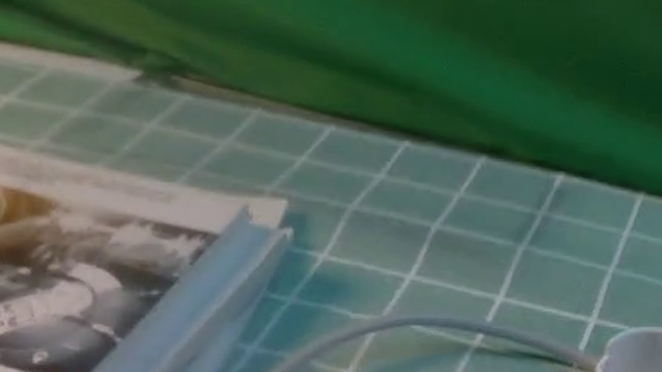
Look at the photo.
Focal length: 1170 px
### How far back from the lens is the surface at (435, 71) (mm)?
Somewhere near 661 mm.

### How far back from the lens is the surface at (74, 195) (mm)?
Somewhere near 558 mm.

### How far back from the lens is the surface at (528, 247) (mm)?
Somewhere near 594 mm.

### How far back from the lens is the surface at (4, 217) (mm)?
Somewhere near 548 mm.

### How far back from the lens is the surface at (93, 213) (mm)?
Somewhere near 545 mm.

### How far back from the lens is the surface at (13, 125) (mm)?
Somewhere near 684 mm.

